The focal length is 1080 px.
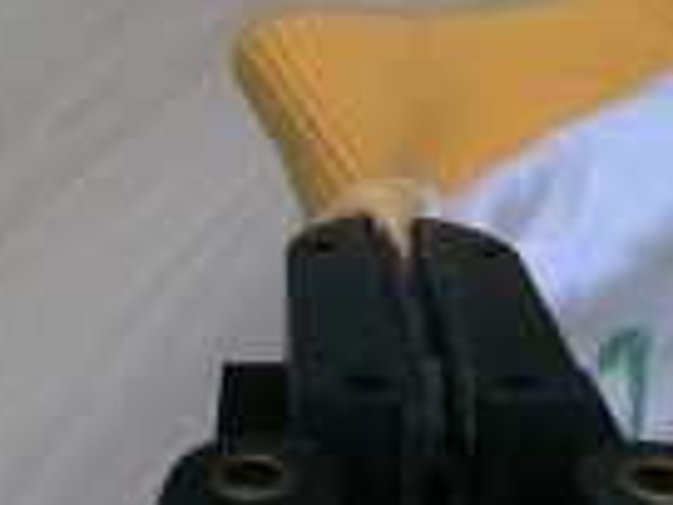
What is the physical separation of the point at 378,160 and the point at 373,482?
0.114 ft

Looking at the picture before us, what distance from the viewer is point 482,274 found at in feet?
0.297

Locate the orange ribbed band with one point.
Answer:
(541, 71)

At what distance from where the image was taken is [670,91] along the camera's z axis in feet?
0.376

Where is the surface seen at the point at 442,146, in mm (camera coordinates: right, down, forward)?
(10, -10, 104)

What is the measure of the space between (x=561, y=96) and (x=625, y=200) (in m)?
0.014

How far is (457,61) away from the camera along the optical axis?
108mm

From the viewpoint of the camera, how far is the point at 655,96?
114 mm

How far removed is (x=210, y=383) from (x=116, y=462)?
28mm

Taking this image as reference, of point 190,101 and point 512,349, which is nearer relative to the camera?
point 512,349

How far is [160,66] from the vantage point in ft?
1.023

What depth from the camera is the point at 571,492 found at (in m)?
0.070

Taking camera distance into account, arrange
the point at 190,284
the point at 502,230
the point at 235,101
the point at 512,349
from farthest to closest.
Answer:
the point at 235,101, the point at 190,284, the point at 502,230, the point at 512,349

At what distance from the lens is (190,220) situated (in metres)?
0.282

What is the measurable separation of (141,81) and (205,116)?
0.078 feet

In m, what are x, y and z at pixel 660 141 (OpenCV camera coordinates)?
(0.033, -0.011, 0.110)

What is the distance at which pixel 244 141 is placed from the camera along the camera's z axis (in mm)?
297

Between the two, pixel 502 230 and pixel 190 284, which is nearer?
pixel 502 230
